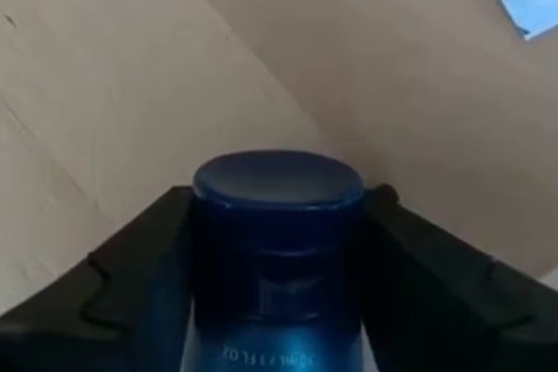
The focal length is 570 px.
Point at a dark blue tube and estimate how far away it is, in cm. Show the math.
Pixel: (273, 345)
Edge pixels: (193, 292), (352, 292)
Apparent size = 352 − 193 = 159 px
Actual size ≈ 2.6 cm
Depth = focal length × actual size / apparent size = 570 × 2.6 / 159 = 9.3 cm
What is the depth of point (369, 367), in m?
0.11
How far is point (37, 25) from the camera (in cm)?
11.7
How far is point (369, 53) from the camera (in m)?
0.10
